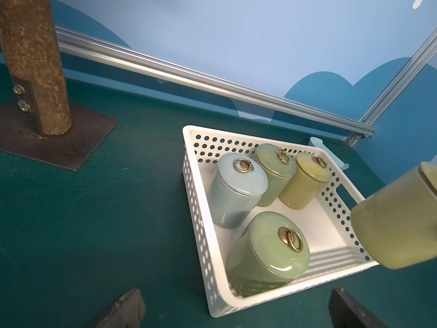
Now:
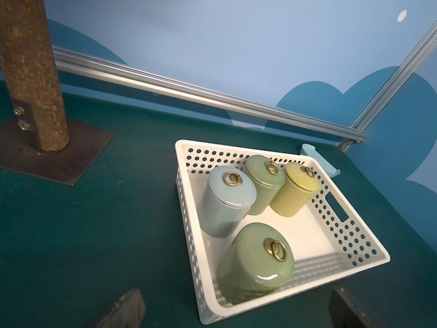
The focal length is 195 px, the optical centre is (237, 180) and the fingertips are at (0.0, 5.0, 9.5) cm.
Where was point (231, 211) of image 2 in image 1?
[242, 199]
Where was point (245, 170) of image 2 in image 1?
[255, 158]
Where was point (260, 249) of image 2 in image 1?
[275, 238]
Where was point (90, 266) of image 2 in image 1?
[94, 255]
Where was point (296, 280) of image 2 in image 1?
[310, 273]
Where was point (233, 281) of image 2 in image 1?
[244, 273]
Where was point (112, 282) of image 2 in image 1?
[117, 272]
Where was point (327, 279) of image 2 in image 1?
[340, 273]
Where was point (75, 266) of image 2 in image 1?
[79, 254]
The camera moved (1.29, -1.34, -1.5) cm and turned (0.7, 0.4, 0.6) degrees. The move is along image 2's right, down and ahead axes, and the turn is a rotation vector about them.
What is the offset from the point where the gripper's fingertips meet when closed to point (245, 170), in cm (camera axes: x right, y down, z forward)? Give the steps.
Same point in image 1: (255, 158)
Lens distortion: small, but non-square pixels can throw off triangulation
Depth ≈ 34.0 cm
Right of the camera = (x − centre x) × depth ÷ focal length = (245 − 237) × 34.0 ÷ 195 = 1.4 cm
Down from the camera = (y − centre y) × depth ÷ focal length = (170 − 180) × 34.0 ÷ 195 = -1.7 cm
From the fingertips = (right, down, depth) − fingertips = (1.4, -1.7, 34.0) − (0.0, 5.0, 9.5) = (1.4, -6.7, 24.5) cm
If I closed now, would that point be between the fingertips? no
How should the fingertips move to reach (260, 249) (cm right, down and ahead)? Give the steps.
Same point in image 1: (275, 238)
Lens distortion: small
Without the rotation = (275, 238) rotated by (-0.7, -0.4, -0.6) degrees = (274, 240)
Disparity in x = 274 − 260 = 14 px
Pixels from centre = 274 − 237 = 37 px
Depth = (focal length × move right − pixels from centre × move ahead) ÷ disparity = (195 × 1.29 − 37 × (-1.5)) ÷ 14 = (251.55 − (-55.5)) ÷ 14 = 307.05 ÷ 14 = 21.9 cm
Right of the camera ≈ 2.6 cm
Down from the camera ≈ 7.1 cm
From the fingertips = (right, down, depth) − fingertips = (2.6, 7.1, 21.9) − (0.0, 5.0, 9.5) = (2.6, 2.1, 12.4) cm
If I closed now, would that point be between the fingertips? no
